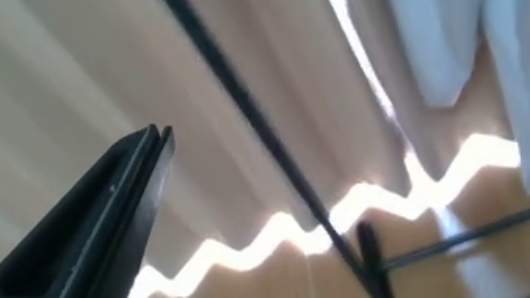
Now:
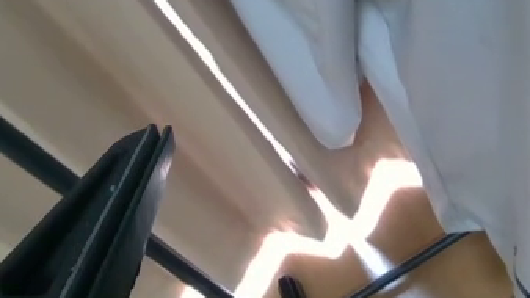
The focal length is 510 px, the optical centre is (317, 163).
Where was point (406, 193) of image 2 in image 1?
[493, 171]
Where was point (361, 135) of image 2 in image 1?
[463, 100]
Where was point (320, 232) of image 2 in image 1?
[405, 190]
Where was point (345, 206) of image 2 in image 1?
[433, 168]
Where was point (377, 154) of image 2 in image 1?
[472, 127]
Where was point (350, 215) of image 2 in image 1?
[436, 179]
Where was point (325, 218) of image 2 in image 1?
[411, 179]
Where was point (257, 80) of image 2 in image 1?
[381, 31]
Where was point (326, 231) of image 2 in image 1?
[411, 190]
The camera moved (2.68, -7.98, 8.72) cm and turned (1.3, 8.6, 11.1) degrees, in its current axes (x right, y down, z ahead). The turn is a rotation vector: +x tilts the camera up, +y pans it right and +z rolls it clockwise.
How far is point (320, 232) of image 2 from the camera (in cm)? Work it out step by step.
Same point in image 1: (405, 190)
Lens distortion: small
Without the rotation = (405, 190) rotated by (-1.3, -8.6, -11.1) degrees = (333, 191)
Disparity in y = 191 - 232 = -41 px
Pixels from centre = 191 - 163 = 28 px
Depth = (focal length * move down - pixels from centre * move ahead) / disparity = (510 * (-7.98) - 28 * 8.72) / (-41) = (-4069.8 - 244.16) / (-41) = -4313.96 / (-41) = 105.2 cm
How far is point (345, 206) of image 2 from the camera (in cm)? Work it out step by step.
Same point in image 1: (433, 168)
Lens distortion: small
Without the rotation = (433, 168) rotated by (-1.3, -8.6, -11.1) degrees = (355, 165)
Disparity in y = 165 - 206 = -41 px
Pixels from centre = 165 - 163 = 2 px
Depth = (focal length * move down - pixels from centre * move ahead) / disparity = (510 * (-7.98) - 2 * 8.72) / (-41) = (-4069.8 - 17.44) / (-41) = -4087.24 / (-41) = 99.7 cm
